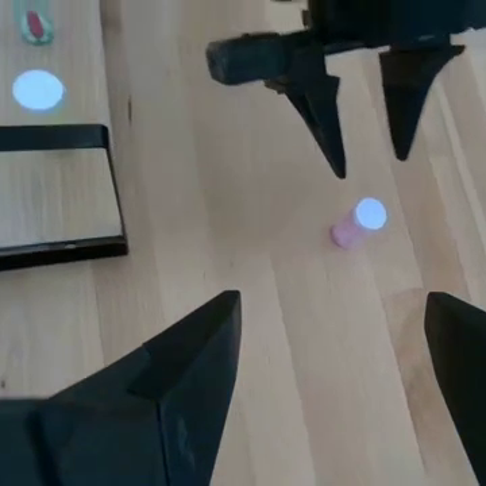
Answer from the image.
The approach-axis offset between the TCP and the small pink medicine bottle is 9.2 inches.
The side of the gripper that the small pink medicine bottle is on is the right.
